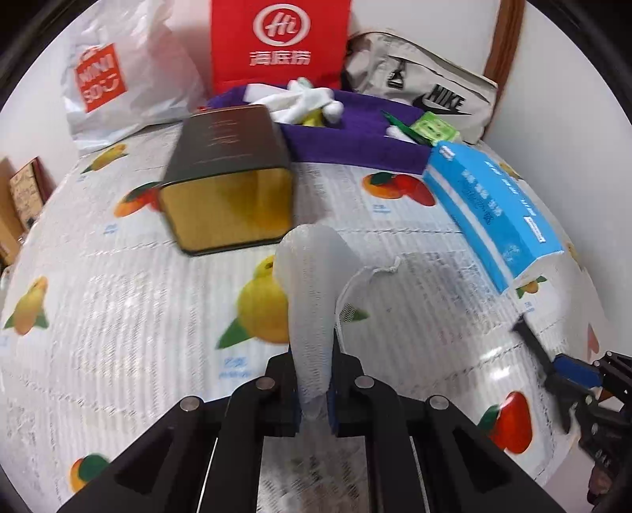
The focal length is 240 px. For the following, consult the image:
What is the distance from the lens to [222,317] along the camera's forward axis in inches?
5.21

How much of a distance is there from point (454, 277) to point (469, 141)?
1.456 feet

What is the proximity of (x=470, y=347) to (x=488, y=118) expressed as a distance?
20.99 inches

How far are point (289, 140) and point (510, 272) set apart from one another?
0.230 metres

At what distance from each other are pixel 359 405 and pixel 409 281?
0.112 metres

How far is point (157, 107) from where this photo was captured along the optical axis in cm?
24.1

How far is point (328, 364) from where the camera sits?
0.288ft

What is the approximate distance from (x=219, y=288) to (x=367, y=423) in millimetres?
115

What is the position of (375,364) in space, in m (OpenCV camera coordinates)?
(0.035, 0.050, 0.126)

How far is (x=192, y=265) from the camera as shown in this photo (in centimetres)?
15.0

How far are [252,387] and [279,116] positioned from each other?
0.788ft

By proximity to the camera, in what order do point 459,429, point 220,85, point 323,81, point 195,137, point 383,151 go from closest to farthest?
point 459,429, point 195,137, point 383,151, point 220,85, point 323,81

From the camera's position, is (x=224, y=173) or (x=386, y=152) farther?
(x=386, y=152)

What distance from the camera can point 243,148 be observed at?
12.5 centimetres

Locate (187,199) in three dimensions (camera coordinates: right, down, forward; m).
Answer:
(-0.068, -0.041, 0.117)

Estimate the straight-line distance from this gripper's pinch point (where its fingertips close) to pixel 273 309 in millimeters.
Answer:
28

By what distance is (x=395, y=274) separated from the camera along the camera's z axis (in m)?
0.163

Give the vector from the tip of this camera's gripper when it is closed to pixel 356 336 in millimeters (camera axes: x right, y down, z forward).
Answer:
(26, 1, 4)

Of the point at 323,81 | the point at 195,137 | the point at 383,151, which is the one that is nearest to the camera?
the point at 195,137

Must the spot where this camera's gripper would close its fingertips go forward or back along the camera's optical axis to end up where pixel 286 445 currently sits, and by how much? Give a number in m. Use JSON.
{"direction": "back", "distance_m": 0.034}

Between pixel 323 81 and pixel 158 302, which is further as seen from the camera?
pixel 323 81

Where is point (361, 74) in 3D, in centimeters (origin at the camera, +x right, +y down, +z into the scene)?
(9.2, -36.9, 33.0)

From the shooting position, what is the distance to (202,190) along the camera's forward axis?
0.377 feet

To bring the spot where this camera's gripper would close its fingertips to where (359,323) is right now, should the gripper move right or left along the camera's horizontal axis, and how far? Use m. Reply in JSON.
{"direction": "right", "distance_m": 0.028}

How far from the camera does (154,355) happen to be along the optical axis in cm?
11.2

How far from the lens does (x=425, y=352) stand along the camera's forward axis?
0.431 feet
